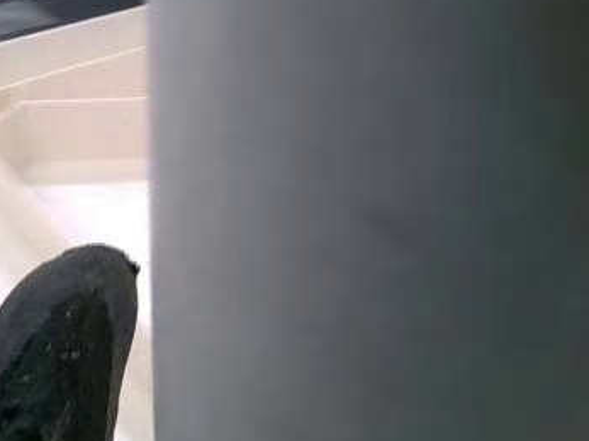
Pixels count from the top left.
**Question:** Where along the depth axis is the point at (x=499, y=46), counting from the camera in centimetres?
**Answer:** Depth: 7.0 cm.

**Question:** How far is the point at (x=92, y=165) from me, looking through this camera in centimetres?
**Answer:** About 32.0 cm from the camera.

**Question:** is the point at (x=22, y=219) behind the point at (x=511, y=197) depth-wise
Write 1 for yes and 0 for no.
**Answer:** 1

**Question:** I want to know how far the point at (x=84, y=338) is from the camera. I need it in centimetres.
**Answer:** Somewhere near 7.5 cm.

